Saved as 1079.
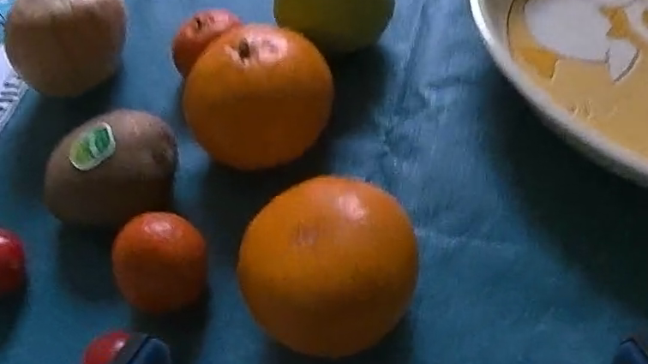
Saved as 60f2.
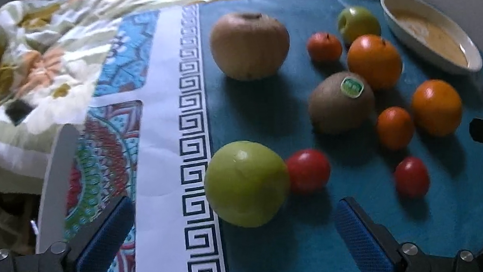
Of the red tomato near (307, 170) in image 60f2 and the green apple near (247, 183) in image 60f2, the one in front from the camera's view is the green apple.
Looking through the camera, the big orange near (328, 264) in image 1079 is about 0.15 m away.
